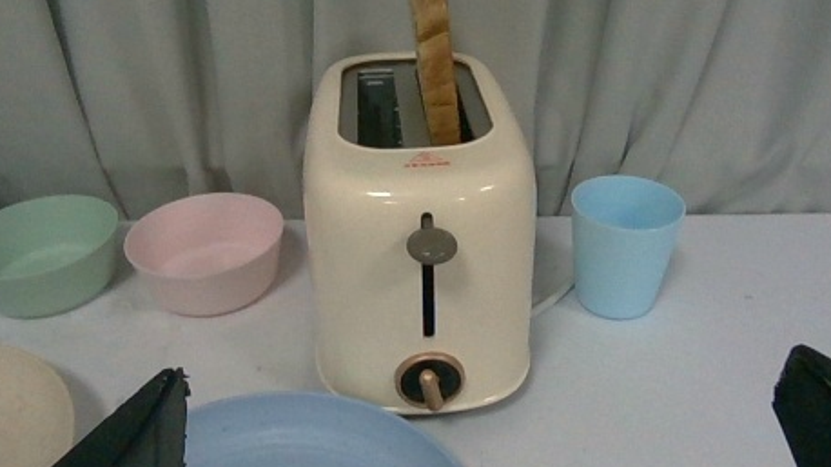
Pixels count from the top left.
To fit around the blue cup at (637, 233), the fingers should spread 6.4 centimeters.
